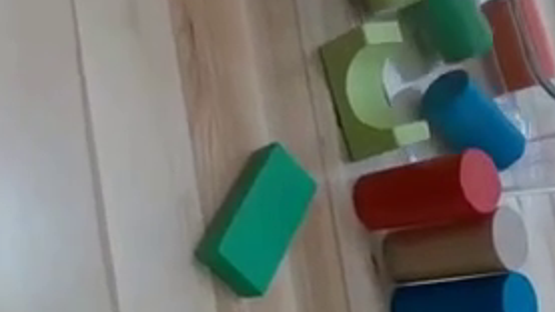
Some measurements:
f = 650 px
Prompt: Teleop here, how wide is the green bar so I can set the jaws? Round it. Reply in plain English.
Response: It measures about 3 cm.

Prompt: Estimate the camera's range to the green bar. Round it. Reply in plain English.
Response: Close to 26 cm.

